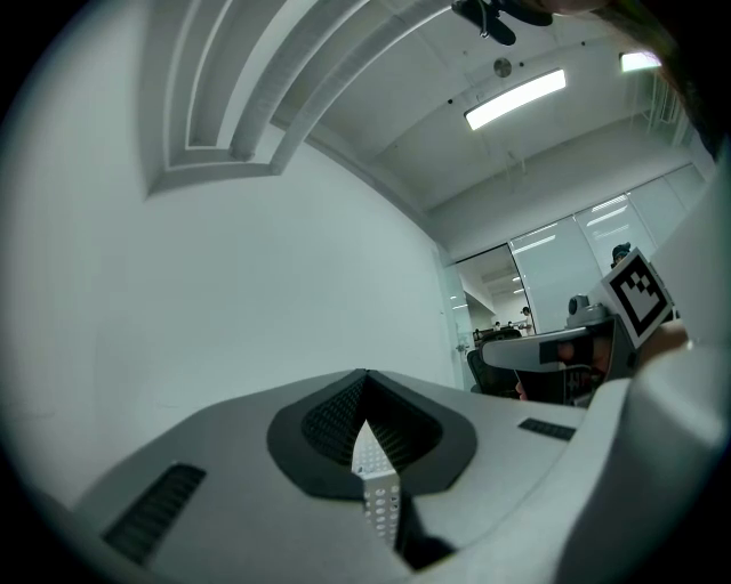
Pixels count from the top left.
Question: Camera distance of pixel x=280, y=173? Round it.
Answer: Approximately 81 centimeters.

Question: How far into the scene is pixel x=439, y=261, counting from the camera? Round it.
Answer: 220 centimeters, roughly.

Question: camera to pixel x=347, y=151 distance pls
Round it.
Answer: It's 166 centimeters away.

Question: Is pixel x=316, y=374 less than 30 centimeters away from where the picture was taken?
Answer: nope

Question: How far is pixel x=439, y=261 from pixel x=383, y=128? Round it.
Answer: Around 179 centimeters.

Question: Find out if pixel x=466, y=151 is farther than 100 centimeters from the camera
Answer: yep

